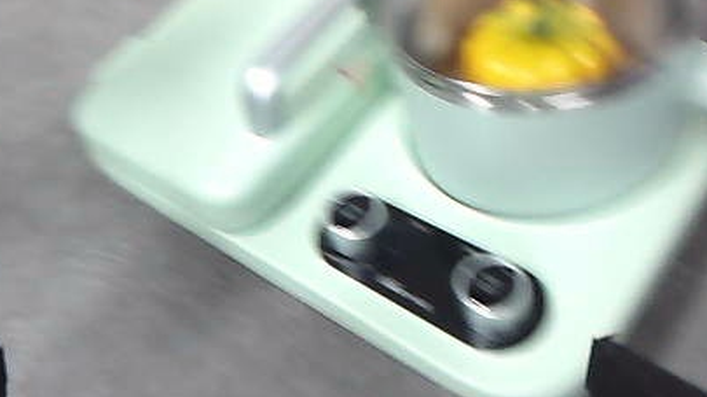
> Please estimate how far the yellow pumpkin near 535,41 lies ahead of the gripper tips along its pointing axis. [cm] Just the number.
32.0
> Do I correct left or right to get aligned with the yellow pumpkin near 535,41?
right
